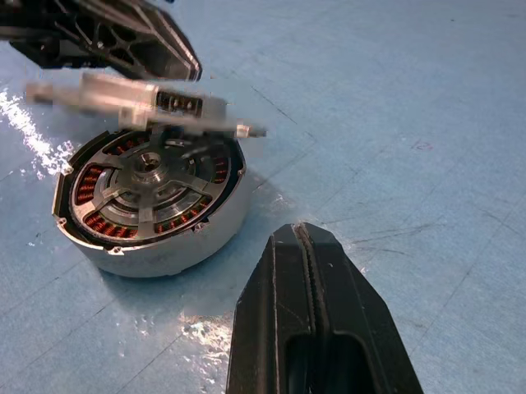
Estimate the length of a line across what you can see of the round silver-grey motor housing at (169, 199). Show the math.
Actual size ≈ 9.2 cm
Edges: (53, 213), (250, 190)
Size in the image = √((250 − 53)² + (213 − 190)²) = 198 px
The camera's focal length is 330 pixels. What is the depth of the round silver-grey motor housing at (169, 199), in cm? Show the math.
Distance = focal length × actual size / size in the image = 330 × 9.2 / 198 = 15.3 cm
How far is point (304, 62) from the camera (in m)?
0.288
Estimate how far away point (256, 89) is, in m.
0.270
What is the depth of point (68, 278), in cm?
16.4
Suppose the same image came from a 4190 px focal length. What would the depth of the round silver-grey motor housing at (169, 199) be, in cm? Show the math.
Distance = focal length × actual size / size in the image = 4190 × 9.2 / 198 = 194.7 cm
